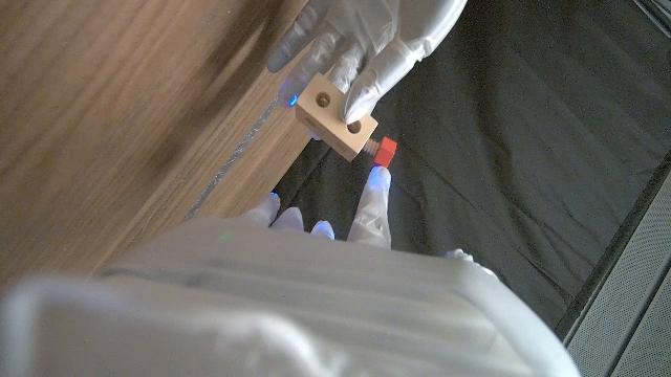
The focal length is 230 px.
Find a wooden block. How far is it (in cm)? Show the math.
Pixel: (320, 100)
Endpoints: (303, 91), (364, 142)
Apparent span = sqrt((364 - 303)**2 + (142 - 91)**2) = 80 px
True span ~ 5.7 cm
Distance = focal length * true span / apparent span = 230 * 5.7 / 80 = 16.4 cm
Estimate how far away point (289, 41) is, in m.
0.225
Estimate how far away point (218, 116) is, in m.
0.260
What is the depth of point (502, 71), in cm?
65.7
